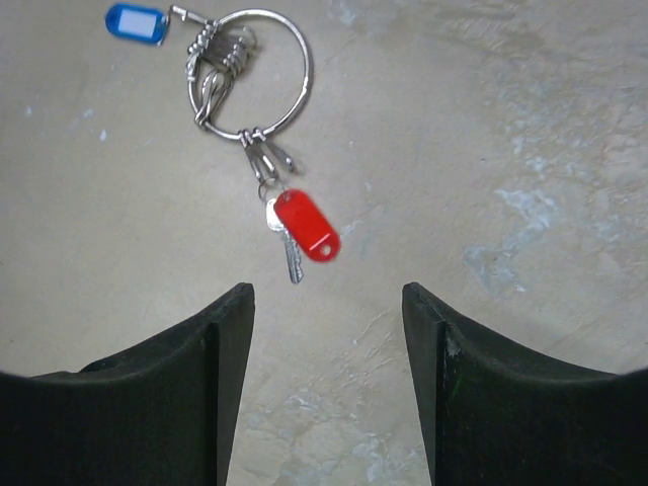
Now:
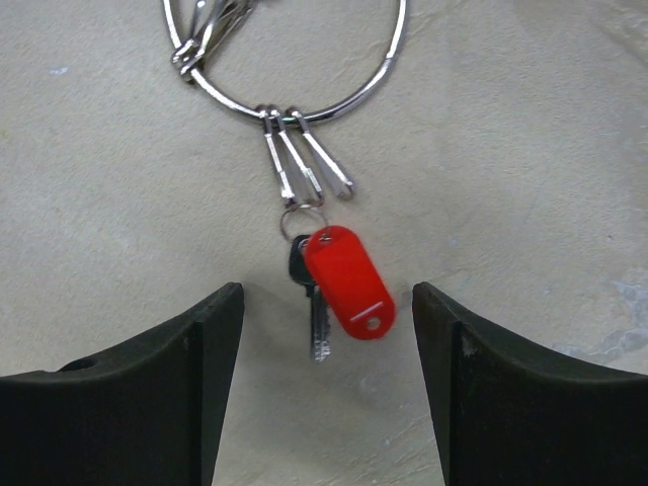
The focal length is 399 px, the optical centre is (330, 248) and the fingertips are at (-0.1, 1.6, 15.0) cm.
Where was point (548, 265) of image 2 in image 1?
[441, 189]
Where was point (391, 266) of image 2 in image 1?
[331, 210]
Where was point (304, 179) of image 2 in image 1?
[265, 165]
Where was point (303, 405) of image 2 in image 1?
[291, 317]
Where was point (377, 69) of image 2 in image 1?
[299, 96]
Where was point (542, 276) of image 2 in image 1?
[439, 197]
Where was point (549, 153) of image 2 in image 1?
[420, 115]
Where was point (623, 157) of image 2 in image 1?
[474, 104]
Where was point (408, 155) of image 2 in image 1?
[329, 139]
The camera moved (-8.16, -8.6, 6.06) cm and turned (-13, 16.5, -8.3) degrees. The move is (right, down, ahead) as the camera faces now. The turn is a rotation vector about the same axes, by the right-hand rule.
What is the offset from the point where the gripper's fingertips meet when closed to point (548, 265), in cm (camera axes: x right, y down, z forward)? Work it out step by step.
Match in image 1: (441, 189)
Lens distortion: small
With the camera's turn undone = (441, 189) rotated by (13, -16.5, 8.3) degrees = (340, 105)
Disparity in x = 340 - 548 = -208 px
Pixels from centre = 340 - 330 = 10 px
Depth = (focal length * move right - pixels from centre * move ahead) / disparity = (399 * (-8.16) - 10 * 6.06) / (-208) = (-3255.84 - 60.6) / (-208) = -3316.44 / (-208) = 15.9 cm
Right of the camera = (x - centre x) * depth / focal length = (548 - 330) * 15.9 / 399 = 8.7 cm
Down from the camera = (y - centre y) * depth / focal length = (265 - 248) * 15.9 / 399 = 0.7 cm
From the fingertips = (right, down, depth) - fingertips = (8.7, 0.7, 15.9) - (-0.1, 1.6, 15.0) = (8.8, -0.9, 0.9) cm
Would the fingertips close on that exact spot? no
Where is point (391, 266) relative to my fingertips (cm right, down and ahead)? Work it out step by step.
Match in image 1: (331, 210)
Lens distortion: small
With the camera's turn undone = (331, 210) rotated by (13, -16.5, 8.3) degrees = (223, 103)
Disparity in x = 223 - 391 = -168 px
Pixels from centre = 223 - 330 = -107 px
Depth = (focal length * move right - pixels from centre * move ahead) / disparity = (399 * (-8.16) - (-107) * 6.06) / (-168) = (-3255.84 - (-648.42)) / (-168) = -2607.42 / (-168) = 15.5 cm
Right of the camera = (x - centre x) * depth / focal length = (391 - 330) * 15.5 / 399 = 2.4 cm
Down from the camera = (y - centre y) * depth / focal length = (266 - 248) * 15.5 / 399 = 0.7 cm
From the fingertips = (right, down, depth) - fingertips = (2.4, 0.7, 15.5) - (-0.1, 1.6, 15.0) = (2.5, -0.9, 0.5) cm
Would the fingertips close on that exact spot? maybe
